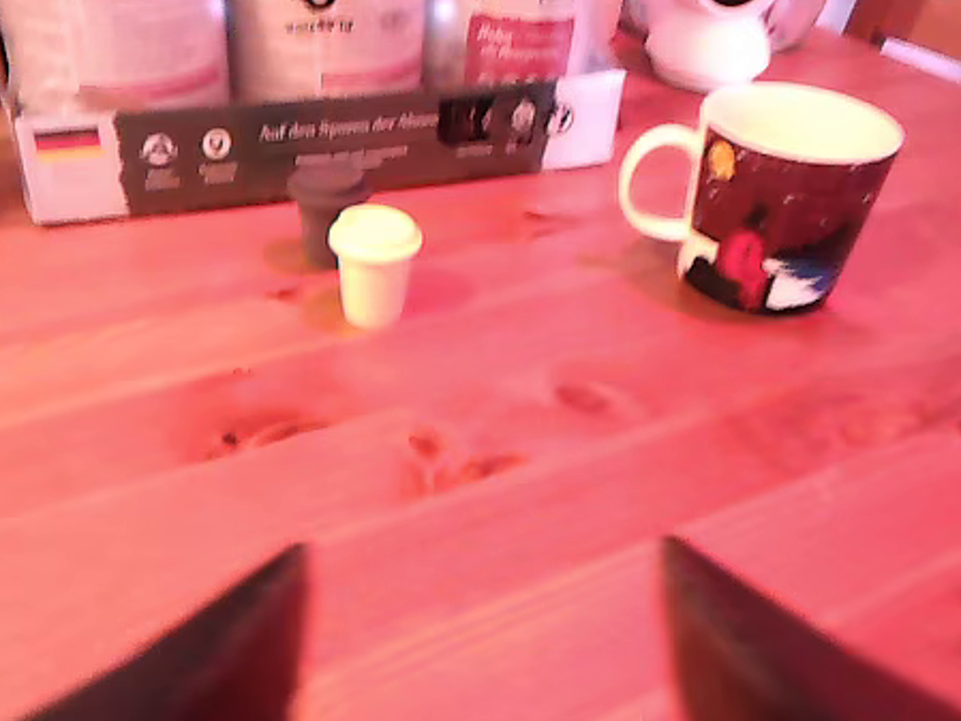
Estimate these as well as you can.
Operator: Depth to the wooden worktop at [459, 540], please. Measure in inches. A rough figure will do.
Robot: I'd estimate 12 inches.
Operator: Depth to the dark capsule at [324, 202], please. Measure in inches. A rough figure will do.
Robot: I'd estimate 16 inches.
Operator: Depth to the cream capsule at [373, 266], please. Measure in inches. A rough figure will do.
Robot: I'd estimate 15 inches.
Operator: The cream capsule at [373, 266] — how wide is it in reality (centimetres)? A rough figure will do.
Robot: Just about 3 centimetres.
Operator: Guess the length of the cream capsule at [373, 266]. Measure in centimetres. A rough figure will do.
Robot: Roughly 5 centimetres.
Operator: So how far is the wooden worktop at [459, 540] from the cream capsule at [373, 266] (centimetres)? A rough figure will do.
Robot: About 12 centimetres, straight-line.
